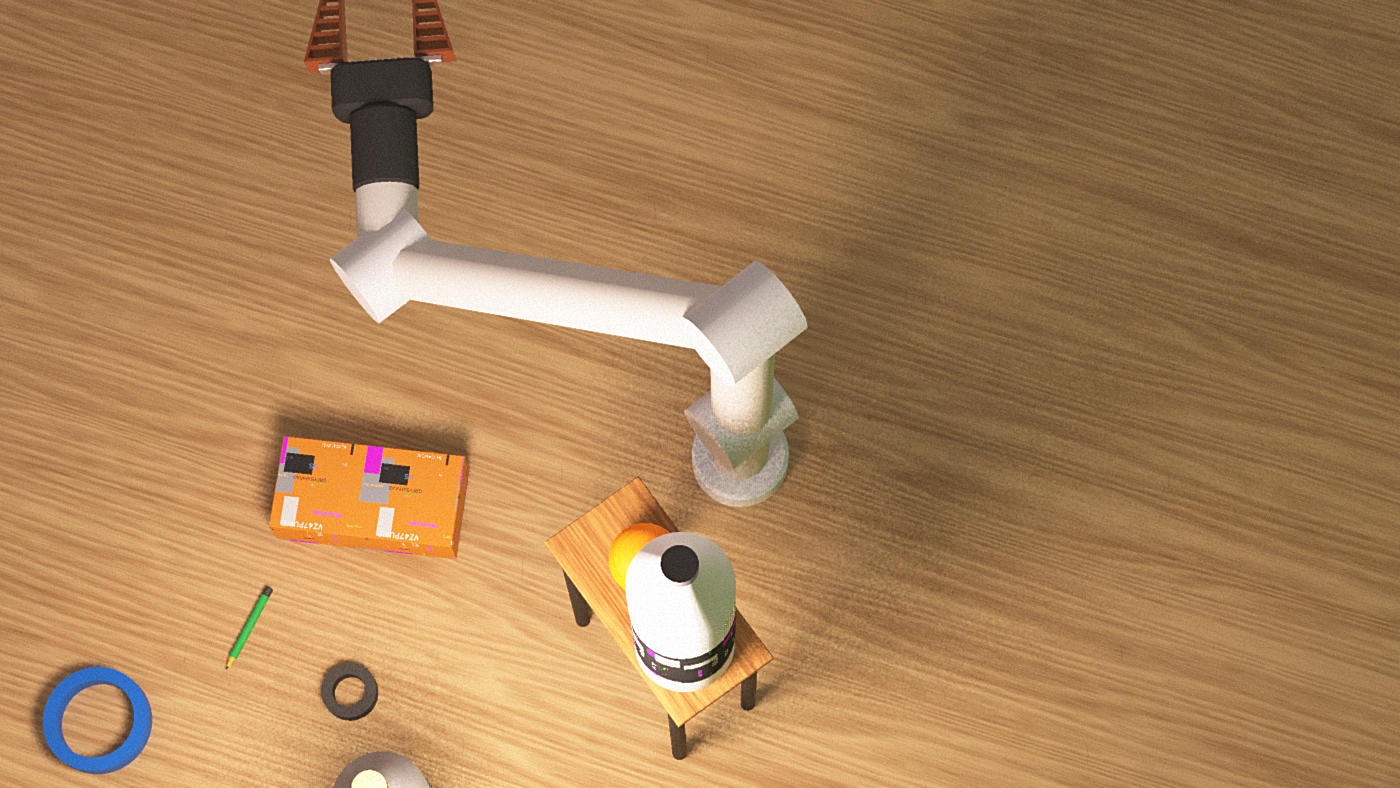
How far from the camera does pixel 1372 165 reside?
2.823 metres

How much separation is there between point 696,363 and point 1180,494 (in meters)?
0.504

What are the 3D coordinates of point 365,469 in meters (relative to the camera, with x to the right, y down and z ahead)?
(-0.330, 0.074, 2.683)

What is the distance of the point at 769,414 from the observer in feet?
8.323

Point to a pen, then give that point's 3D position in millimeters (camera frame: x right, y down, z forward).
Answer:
(249, 625), at (-445, 229, 2687)

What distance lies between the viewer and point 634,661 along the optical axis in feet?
7.829

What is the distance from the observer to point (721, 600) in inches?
84.58

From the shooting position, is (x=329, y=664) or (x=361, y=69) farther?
(x=329, y=664)

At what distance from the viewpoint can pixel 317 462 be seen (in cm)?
268.5

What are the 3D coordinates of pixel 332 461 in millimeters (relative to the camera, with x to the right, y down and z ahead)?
(-363, 67, 2685)

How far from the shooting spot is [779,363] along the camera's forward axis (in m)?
2.768

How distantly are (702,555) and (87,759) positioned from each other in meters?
0.810

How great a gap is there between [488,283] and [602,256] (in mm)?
420

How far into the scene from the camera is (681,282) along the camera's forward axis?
232.3cm

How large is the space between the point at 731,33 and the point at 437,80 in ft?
1.029

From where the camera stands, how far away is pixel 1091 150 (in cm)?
283.1

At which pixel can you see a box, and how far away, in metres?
[369,497], 2.675 metres

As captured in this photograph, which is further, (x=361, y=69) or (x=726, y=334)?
(x=361, y=69)

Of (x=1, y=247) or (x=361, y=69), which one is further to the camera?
(x=1, y=247)
